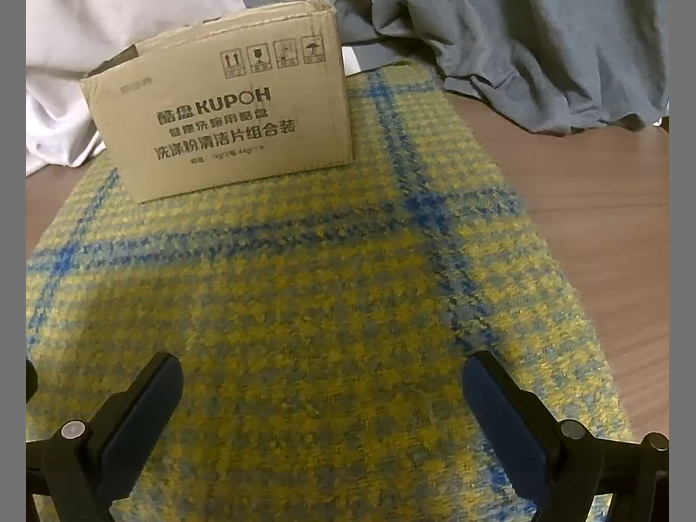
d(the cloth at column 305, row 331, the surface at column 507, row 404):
154 millimetres.
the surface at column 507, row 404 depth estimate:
80 millimetres.
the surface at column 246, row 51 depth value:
236 millimetres.
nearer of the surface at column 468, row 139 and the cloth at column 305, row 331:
The cloth at column 305, row 331.
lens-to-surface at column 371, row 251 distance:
258 millimetres.
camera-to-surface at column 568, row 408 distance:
163 millimetres.
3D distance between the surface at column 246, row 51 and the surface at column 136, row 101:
108 millimetres.
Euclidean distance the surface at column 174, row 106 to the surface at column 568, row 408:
364 millimetres.
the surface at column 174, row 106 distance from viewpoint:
259 millimetres.
